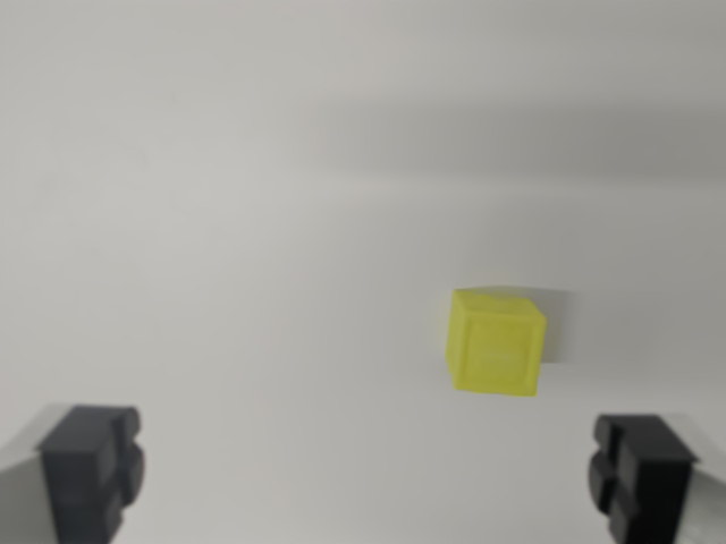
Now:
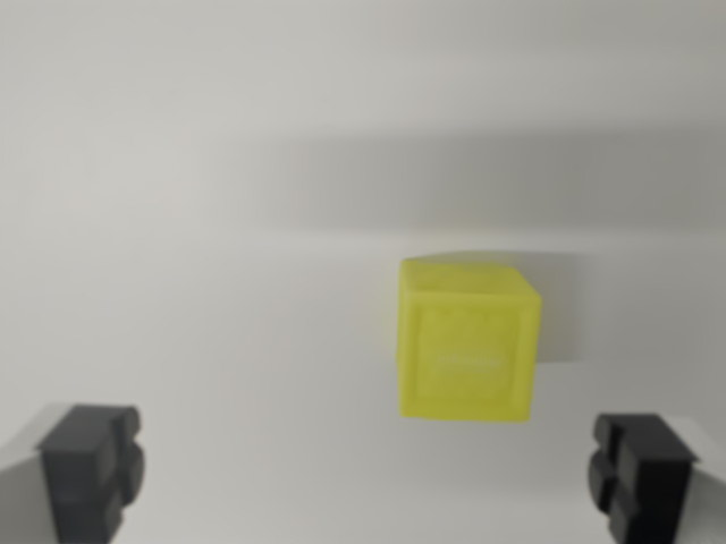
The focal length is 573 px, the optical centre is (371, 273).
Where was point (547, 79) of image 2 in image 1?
[555, 181]
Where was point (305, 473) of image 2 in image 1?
[378, 431]
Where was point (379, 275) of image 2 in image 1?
[439, 299]
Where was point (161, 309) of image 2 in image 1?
[293, 314]
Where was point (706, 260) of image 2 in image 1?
[654, 300]
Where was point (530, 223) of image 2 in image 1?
[540, 270]
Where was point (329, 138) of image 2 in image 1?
[414, 210]
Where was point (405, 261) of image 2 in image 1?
[458, 290]
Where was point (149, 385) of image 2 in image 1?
[278, 365]
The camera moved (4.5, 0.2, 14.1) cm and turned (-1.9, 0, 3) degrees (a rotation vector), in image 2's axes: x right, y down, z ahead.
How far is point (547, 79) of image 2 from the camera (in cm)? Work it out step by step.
In image 1: (555, 181)
Lens distortion: small
Corrected for the turn = (555, 181) rotated by (1.9, 0, -3) degrees = (551, 152)
Shift in y = 152 - 79 = 73 px
Pixels from centre = 152 - 273 = -121 px
Depth = (focal length * move down - pixels from centre * move ahead) / shift = (573 * 0.2 - (-121) * 14.1) / 73 = (114.6 - (-1706.1)) / 73 = 1820.7 / 73 = 24.9 cm
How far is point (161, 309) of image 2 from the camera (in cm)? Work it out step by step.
In image 1: (293, 314)
Lens distortion: small
Corrected for the turn = (293, 314) rotated by (1.9, 0, -3) degrees = (295, 299)
Shift in x = 295 - 161 = 134 px
Pixels from centre = 295 - 371 = -76 px
Depth = (focal length * move right - pixels from centre * move ahead) / shift = (573 * 4.5 - (-76) * 14.1) / 134 = (2578.5 - (-1071.6)) / 134 = 3650.1 / 134 = 27.2 cm
